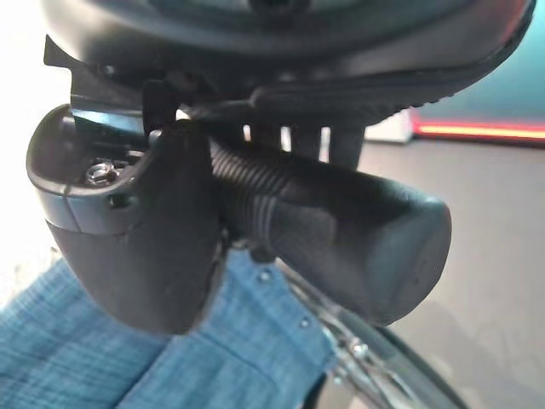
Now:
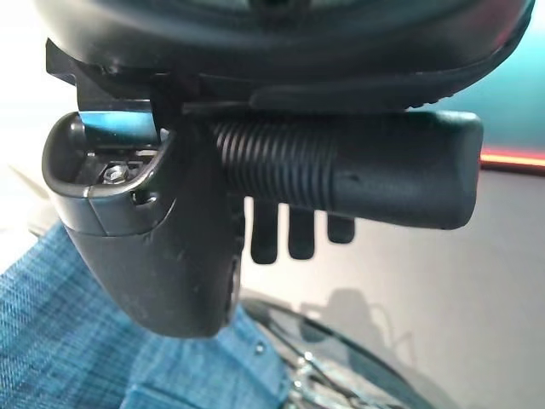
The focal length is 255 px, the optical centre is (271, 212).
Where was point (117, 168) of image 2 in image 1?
moved
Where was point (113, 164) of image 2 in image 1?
moved
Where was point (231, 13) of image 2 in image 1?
on the gripper
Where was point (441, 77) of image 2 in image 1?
on the gripper
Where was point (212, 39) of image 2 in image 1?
on the gripper
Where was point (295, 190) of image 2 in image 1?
moved
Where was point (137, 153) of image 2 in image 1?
moved
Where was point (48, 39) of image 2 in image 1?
on the gripper
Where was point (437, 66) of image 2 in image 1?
on the gripper
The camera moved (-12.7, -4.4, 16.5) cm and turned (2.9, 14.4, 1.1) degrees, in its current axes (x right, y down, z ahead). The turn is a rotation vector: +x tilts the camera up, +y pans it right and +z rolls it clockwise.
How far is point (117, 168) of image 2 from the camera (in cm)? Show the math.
Same point in image 1: it moved, so can't triangulate
Estimated depth ~ 6.1 cm
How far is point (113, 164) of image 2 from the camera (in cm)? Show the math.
Same point in image 1: it moved, so can't triangulate
Estimated depth ~ 6.2 cm
